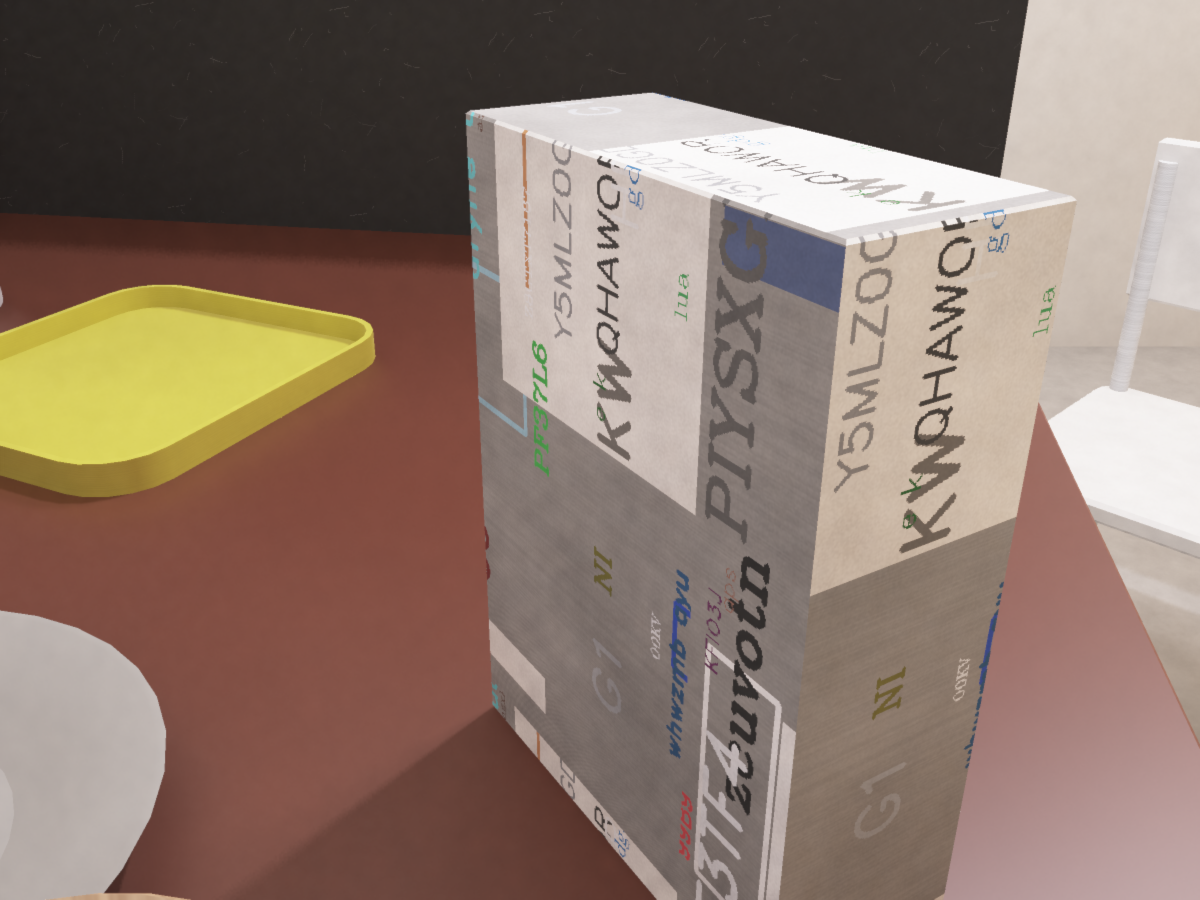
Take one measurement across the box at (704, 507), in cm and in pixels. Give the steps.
Physical size: about 20.5 cm
Opposite edges: (635, 872), (777, 124)
Size in pixels = sqrt((777 - 635)^2 + (872 - 124)^2) = 761 px
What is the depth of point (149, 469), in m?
0.526
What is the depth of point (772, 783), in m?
0.251
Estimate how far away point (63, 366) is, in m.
0.654
